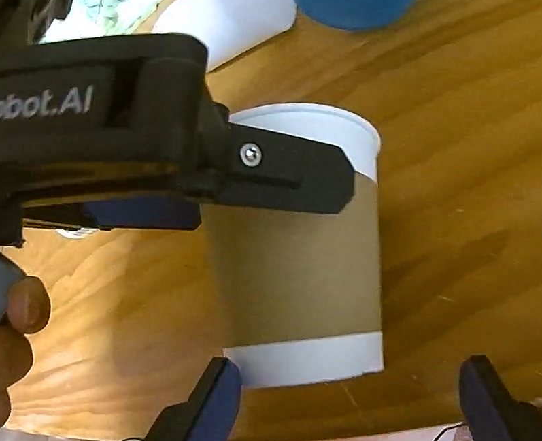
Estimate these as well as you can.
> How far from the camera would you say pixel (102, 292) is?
I'd say 30.4 centimetres.
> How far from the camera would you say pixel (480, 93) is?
I'd say 15.5 centimetres.
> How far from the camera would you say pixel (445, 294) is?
I'd say 14.1 centimetres.
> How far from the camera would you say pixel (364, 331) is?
I'd say 11.8 centimetres.
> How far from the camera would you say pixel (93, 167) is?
I'd say 6.9 centimetres.
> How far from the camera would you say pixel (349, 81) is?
I'd say 20.4 centimetres.
